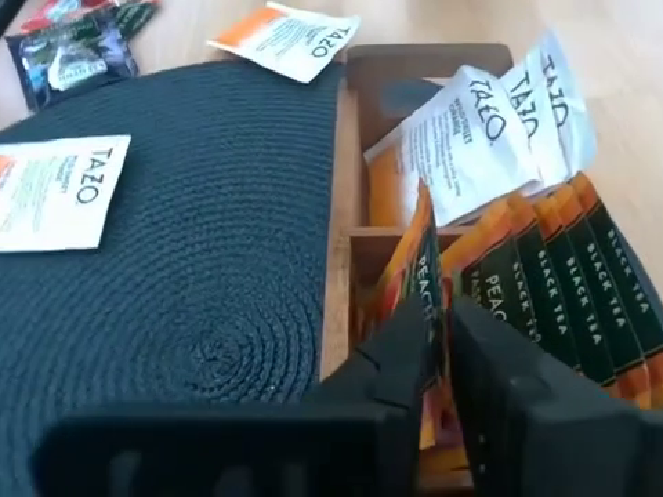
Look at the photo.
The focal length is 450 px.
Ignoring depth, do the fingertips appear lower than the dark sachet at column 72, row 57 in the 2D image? Yes
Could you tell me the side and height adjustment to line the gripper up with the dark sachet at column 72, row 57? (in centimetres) 22.0 cm left, 7.1 cm up
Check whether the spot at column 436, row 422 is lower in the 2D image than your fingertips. Yes
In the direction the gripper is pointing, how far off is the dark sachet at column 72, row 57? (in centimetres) About 21.3 cm
